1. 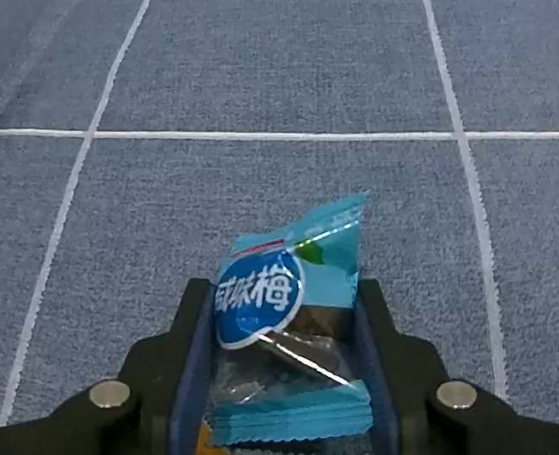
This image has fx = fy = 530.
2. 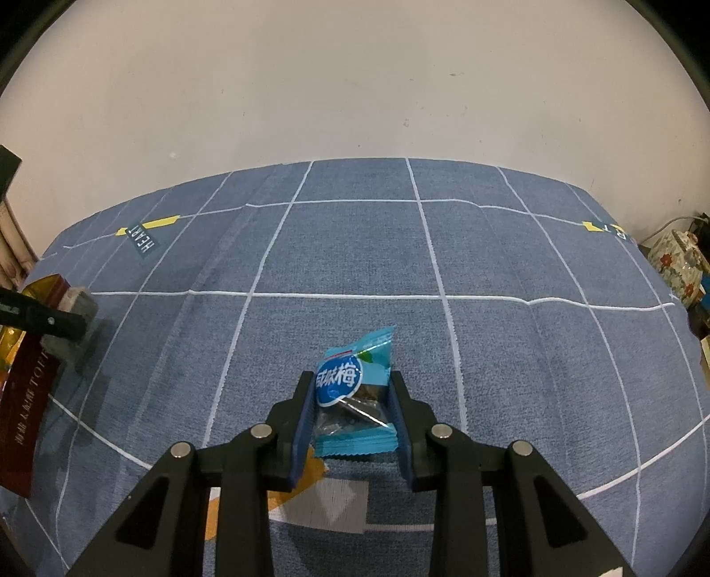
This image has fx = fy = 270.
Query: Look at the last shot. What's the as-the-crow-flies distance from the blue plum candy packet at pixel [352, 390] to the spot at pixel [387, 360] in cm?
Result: 2
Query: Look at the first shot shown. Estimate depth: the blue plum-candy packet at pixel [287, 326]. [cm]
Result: 10
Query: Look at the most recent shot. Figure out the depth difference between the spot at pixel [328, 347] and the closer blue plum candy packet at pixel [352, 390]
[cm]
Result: 5
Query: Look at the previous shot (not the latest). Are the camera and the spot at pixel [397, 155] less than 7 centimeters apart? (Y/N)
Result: N
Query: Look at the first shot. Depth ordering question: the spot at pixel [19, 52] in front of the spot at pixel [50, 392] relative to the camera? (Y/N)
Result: N
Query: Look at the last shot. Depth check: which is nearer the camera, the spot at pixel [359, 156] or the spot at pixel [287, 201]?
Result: spot at pixel [287, 201]
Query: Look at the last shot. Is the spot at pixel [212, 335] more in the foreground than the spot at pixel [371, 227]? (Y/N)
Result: Y
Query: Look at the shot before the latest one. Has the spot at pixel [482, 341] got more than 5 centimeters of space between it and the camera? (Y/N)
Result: Y
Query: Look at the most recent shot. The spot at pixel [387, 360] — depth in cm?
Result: 11
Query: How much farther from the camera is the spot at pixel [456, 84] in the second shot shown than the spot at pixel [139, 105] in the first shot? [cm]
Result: 5
